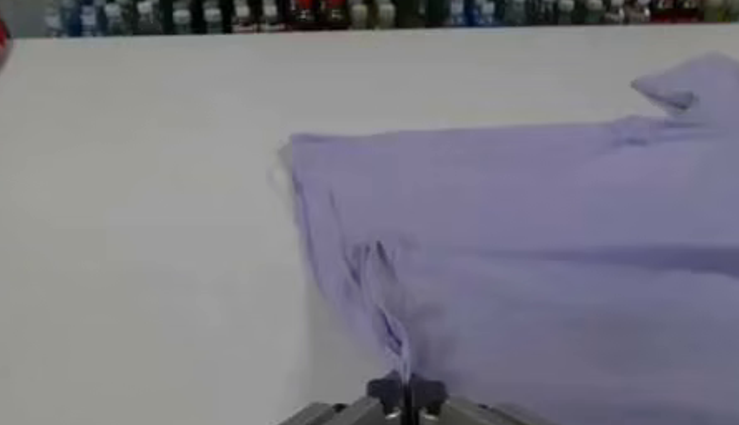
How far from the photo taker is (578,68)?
1.878ft

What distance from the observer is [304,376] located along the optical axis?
10.49 inches

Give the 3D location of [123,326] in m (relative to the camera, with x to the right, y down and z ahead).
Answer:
(-0.132, 0.061, 0.289)

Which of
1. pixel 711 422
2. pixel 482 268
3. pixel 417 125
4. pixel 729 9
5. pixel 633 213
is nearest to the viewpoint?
pixel 711 422

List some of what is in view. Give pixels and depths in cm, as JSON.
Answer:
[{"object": "shirt", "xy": [621, 256], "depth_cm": 33.3}]

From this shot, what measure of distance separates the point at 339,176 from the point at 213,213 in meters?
0.09

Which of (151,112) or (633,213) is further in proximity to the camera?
(151,112)

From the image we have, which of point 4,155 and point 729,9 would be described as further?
point 729,9

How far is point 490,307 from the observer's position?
296 mm

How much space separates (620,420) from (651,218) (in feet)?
0.54

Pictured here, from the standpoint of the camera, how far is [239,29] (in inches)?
53.95

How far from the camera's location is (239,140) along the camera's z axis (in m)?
0.44

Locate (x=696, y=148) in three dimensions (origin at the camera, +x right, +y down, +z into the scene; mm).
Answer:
(265, -51, 444)

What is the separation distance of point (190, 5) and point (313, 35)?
91.9 cm

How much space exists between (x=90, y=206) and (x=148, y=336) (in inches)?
5.19

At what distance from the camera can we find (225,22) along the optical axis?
141.3 cm

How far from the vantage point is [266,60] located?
0.57 meters

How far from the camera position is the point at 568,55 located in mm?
600
